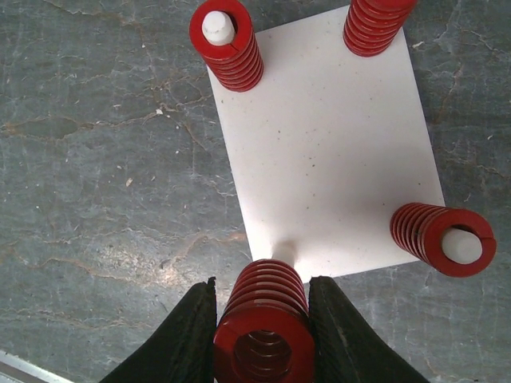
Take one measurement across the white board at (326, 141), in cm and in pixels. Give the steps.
Physical span ~ 15.7 cm
Edge pixels: (298, 21), (358, 271)
Span in the image = sqrt((358 - 298)**2 + (271 - 21)**2) = 257 px
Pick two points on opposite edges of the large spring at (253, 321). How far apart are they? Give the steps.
Physical span ~ 2.3 cm
Edge pixels: (219, 321), (307, 321)
Span in the image = 307 - 219 = 88 px
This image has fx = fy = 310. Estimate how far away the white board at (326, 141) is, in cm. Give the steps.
Depth = focal length * physical span / span in the image = 310 * 15.7 / 257 = 18.9 cm
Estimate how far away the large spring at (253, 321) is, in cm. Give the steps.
Depth = focal length * physical span / span in the image = 310 * 2.3 / 88 = 8.1 cm
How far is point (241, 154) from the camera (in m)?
0.20
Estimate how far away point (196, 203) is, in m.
0.21
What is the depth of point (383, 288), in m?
0.20
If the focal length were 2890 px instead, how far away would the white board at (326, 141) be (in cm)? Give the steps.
Depth = focal length * physical span / span in the image = 2890 * 15.7 / 257 = 176.5 cm
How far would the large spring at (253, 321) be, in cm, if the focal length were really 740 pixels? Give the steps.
Depth = focal length * physical span / span in the image = 740 * 2.3 / 88 = 19.3 cm
